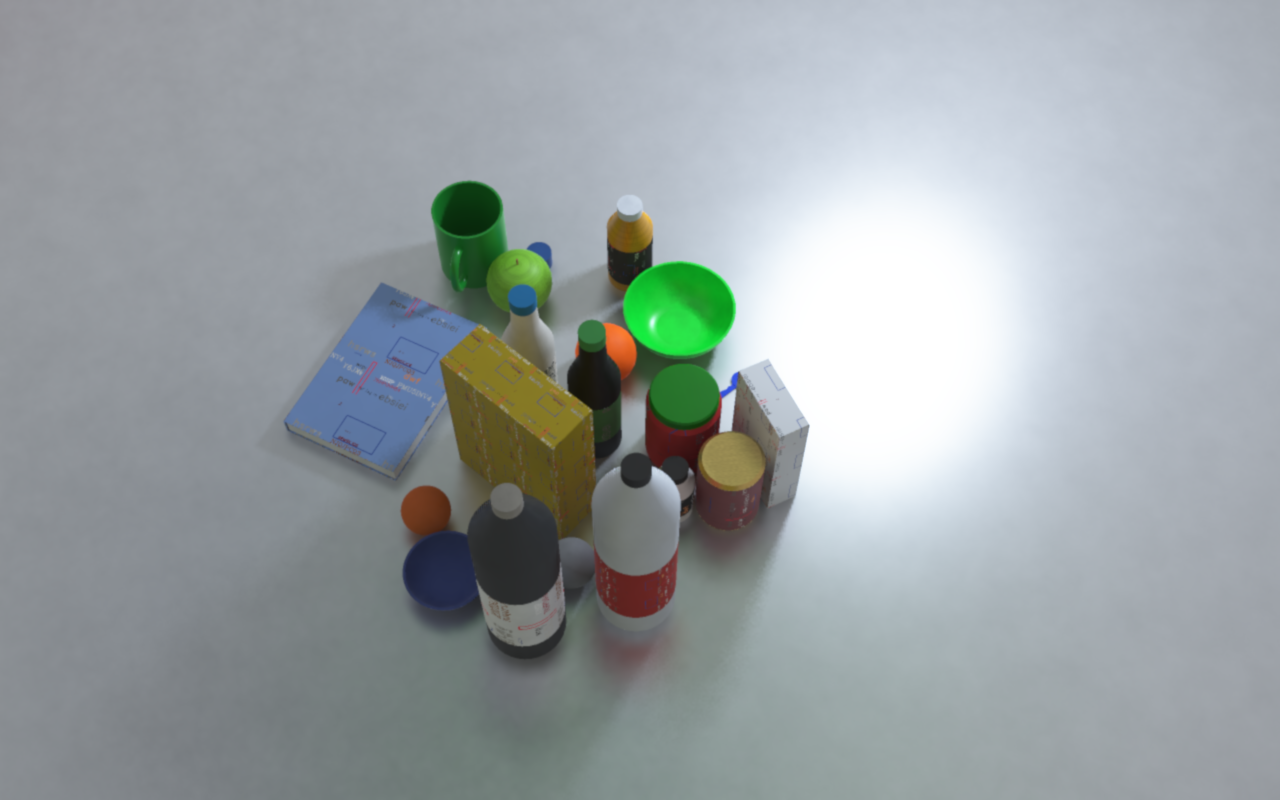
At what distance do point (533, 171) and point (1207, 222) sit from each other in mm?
875

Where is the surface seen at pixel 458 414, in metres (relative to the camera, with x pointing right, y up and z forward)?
(-0.200, -0.016, 1.682)

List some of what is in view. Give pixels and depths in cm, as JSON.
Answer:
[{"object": "bottle", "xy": [628, 242], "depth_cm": 182.5}, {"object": "can", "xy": [729, 480], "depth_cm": 166.0}]

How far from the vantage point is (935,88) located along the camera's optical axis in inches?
81.93

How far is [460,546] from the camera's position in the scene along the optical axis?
172.3 cm

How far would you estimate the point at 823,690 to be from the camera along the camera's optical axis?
1.656 m

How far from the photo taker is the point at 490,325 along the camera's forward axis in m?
1.888

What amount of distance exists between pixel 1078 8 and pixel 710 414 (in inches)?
35.89

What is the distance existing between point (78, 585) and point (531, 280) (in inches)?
24.55

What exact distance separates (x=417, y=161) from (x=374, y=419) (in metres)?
0.404

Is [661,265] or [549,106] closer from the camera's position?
[661,265]

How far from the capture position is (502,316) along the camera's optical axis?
1895 millimetres

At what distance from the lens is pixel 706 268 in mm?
1873

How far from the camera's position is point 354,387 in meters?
1.817

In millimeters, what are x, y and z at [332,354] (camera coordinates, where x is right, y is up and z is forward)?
(-370, 55, 1839)

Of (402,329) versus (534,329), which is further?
(402,329)

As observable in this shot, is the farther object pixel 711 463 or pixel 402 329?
pixel 402 329

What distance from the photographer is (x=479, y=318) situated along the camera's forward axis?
1894 mm
